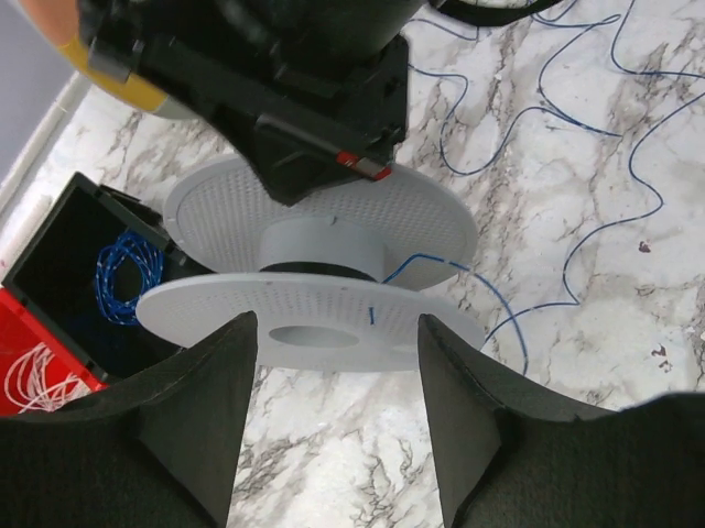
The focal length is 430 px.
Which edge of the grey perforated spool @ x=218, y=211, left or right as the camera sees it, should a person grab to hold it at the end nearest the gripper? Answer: Right.
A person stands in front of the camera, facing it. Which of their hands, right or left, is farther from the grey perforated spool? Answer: Left.
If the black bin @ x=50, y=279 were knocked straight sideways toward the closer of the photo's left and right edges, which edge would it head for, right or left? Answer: Left.
